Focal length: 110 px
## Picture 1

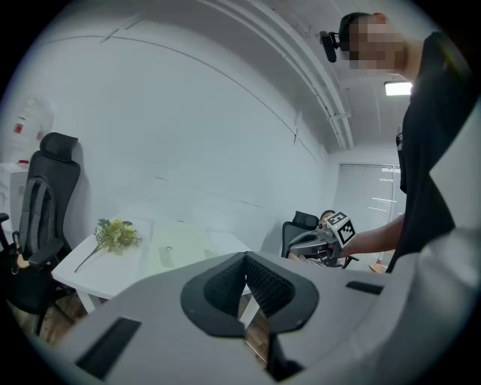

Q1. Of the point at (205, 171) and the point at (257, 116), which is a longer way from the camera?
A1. The point at (257, 116)

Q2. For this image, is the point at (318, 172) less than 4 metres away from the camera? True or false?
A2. True

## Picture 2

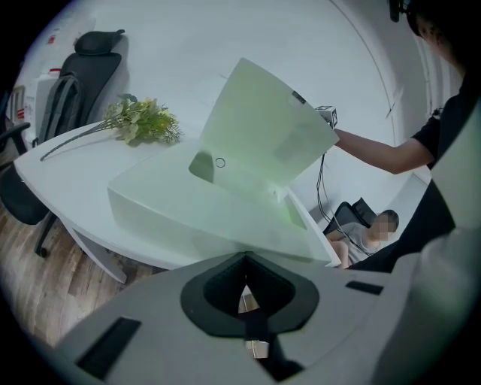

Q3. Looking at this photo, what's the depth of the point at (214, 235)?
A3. 0.095 metres

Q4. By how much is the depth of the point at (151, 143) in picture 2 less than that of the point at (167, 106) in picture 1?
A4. 0.386 metres

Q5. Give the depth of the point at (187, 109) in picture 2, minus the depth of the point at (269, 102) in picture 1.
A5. -0.624 metres

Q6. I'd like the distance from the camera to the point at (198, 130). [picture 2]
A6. 0.529 metres

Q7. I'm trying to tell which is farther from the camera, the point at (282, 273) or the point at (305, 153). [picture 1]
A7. The point at (305, 153)

